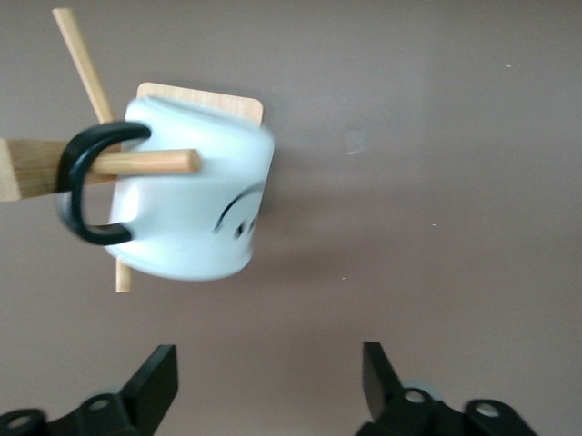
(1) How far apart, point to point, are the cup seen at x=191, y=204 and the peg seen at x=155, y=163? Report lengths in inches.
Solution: About 1.5 in.
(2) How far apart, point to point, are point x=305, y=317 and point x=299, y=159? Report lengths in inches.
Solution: About 9.0 in.
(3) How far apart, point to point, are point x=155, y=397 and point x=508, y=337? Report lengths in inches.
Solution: About 22.0 in.
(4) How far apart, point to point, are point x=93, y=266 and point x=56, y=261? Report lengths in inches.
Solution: About 2.0 in.
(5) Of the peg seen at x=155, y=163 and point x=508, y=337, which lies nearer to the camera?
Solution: The peg seen at x=155, y=163, I think.
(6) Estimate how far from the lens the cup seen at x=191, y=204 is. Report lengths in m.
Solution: I'd estimate 0.181 m.
